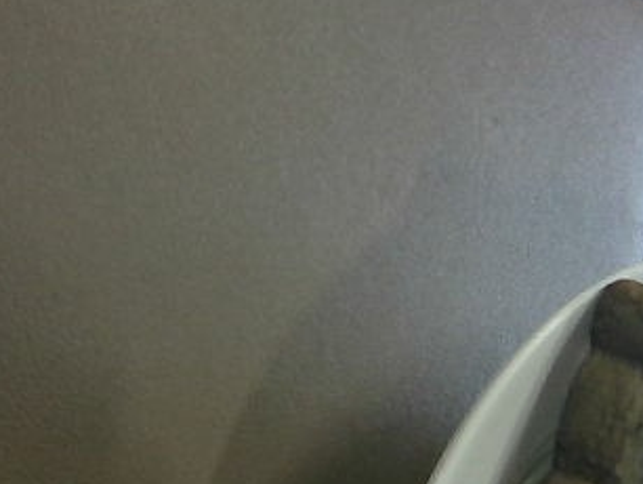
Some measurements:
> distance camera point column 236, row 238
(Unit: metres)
approximately 0.181 m
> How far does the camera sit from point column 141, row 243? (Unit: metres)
approximately 0.169 m
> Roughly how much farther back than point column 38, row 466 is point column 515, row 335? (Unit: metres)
approximately 0.071 m
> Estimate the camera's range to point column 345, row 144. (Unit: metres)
approximately 0.198 m
